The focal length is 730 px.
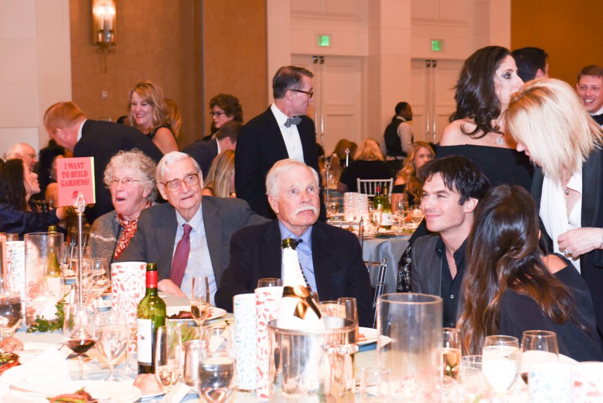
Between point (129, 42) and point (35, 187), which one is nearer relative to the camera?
point (35, 187)

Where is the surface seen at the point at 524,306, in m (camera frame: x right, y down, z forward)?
(0.62, 0.29, 2.06)

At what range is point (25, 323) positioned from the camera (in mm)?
2584

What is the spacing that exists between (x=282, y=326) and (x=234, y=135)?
14.5ft

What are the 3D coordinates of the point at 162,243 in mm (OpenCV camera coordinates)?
(-675, 201, 3562)

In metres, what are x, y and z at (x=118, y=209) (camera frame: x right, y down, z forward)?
(-0.96, 0.04, 3.84)

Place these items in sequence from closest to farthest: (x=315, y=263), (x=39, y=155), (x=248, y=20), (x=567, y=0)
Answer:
1. (x=315, y=263)
2. (x=39, y=155)
3. (x=248, y=20)
4. (x=567, y=0)

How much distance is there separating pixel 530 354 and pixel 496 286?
680mm

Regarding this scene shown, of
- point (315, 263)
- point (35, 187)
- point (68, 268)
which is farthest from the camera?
point (35, 187)

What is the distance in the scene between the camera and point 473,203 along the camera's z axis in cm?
306

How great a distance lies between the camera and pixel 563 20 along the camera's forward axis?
527 inches

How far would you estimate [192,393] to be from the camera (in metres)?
1.82

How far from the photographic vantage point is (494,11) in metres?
11.9

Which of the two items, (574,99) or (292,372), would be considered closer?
(292,372)

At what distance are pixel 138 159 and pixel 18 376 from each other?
2.11 m

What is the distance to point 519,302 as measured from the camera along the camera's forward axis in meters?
2.06

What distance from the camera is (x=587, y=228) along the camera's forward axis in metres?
2.82

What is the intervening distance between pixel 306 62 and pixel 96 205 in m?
7.11

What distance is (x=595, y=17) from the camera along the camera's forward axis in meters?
13.7

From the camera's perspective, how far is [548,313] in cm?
210

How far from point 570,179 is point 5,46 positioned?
7173mm

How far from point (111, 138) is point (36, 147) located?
4029 mm
